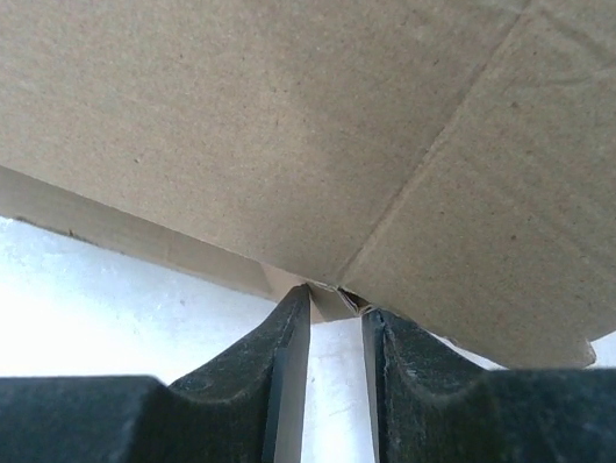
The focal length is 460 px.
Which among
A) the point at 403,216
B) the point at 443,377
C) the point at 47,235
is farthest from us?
the point at 47,235

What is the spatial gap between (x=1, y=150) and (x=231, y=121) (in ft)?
0.17

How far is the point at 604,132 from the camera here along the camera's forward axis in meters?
0.08

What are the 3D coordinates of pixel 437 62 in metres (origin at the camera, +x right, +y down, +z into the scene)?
(0.023, -0.029, 0.079)

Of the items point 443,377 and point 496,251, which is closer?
point 443,377

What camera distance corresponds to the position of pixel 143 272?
0.20 meters

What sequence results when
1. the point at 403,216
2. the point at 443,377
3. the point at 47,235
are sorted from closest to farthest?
1. the point at 443,377
2. the point at 403,216
3. the point at 47,235

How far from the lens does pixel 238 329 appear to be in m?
0.20

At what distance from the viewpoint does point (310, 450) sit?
8.07 inches

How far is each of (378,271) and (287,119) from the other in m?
0.04

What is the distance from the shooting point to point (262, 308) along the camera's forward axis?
205 mm

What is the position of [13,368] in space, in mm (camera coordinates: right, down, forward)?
(-120, 56, 190)

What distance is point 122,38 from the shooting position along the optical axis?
0.09 m

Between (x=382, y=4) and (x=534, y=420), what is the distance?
6.7 centimetres

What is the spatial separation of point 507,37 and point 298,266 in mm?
66

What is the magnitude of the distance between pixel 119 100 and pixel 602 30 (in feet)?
0.29

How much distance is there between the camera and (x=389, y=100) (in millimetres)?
84

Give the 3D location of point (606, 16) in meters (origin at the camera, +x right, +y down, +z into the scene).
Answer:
(0.048, -0.034, 0.070)

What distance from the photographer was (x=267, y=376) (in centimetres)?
7.7

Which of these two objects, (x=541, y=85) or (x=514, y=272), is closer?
(x=541, y=85)

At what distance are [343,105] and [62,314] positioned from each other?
0.16 m

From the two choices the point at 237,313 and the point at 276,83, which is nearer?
the point at 276,83

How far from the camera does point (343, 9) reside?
3.00 inches
